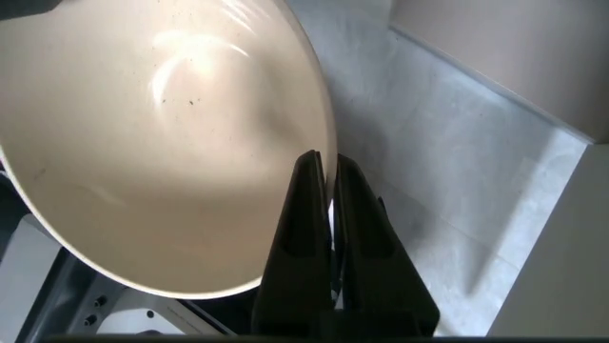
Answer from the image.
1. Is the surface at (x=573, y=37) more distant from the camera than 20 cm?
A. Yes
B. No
A
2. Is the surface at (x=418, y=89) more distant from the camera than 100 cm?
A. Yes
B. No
B
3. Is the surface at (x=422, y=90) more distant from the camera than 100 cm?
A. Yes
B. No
B
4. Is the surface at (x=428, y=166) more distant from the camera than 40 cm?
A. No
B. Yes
B
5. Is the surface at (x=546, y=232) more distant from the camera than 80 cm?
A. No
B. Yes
A
